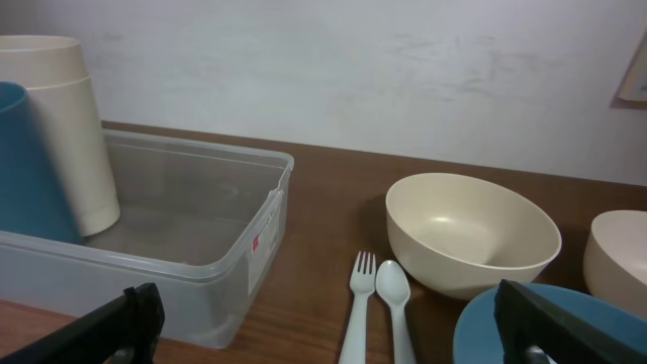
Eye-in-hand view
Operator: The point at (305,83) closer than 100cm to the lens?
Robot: Yes
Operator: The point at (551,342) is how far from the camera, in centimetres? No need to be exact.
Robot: Approximately 7cm
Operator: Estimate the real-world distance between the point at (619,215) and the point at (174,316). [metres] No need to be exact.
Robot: Approximately 0.44m
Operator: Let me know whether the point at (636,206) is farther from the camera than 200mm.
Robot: Yes
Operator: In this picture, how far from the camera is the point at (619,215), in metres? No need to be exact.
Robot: Approximately 0.34m
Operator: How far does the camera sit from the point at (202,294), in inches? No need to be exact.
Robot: Approximately 8in
